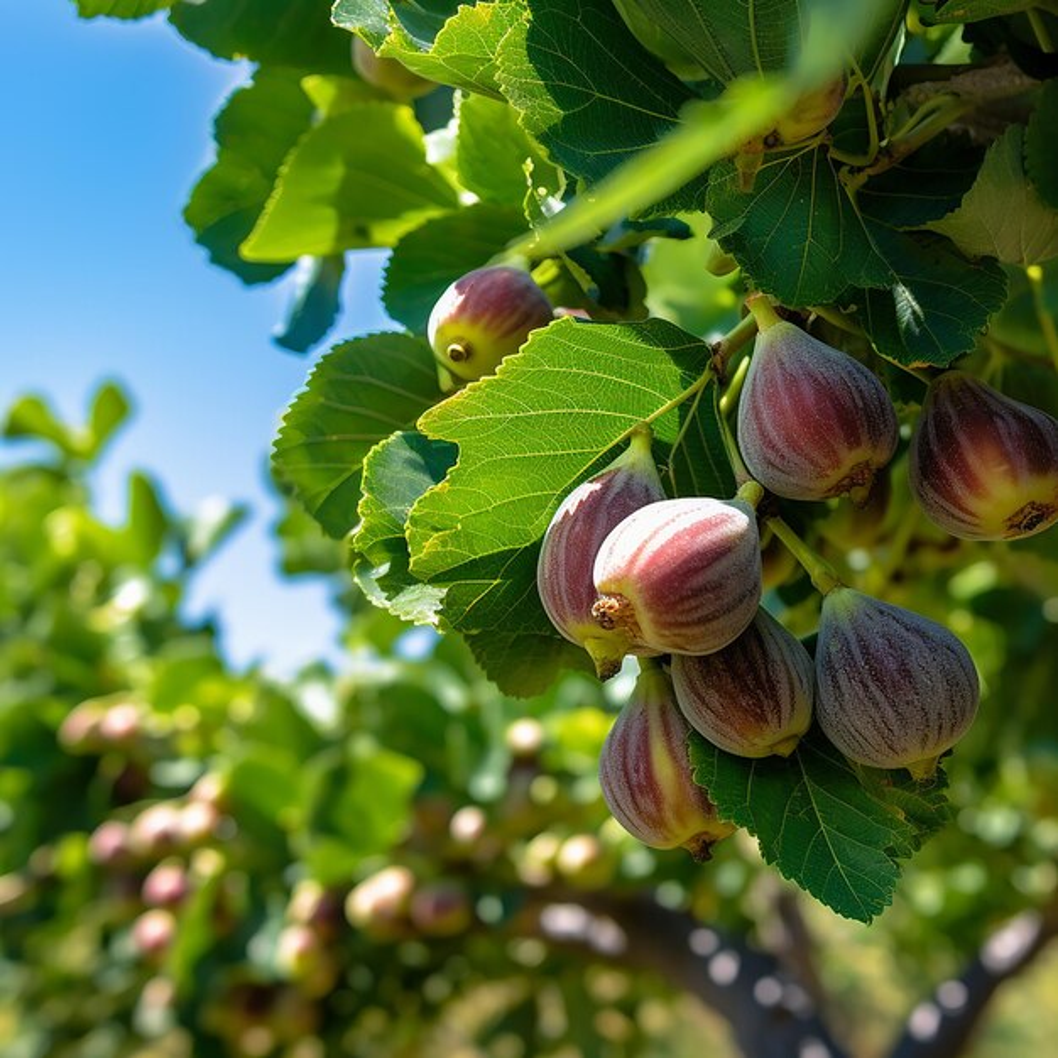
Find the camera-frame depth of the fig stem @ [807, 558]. 19 in.
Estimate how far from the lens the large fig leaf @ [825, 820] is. 18 in.
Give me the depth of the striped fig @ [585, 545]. 18 in.
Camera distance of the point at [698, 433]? 20 in.
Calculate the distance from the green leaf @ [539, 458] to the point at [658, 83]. 4 in.
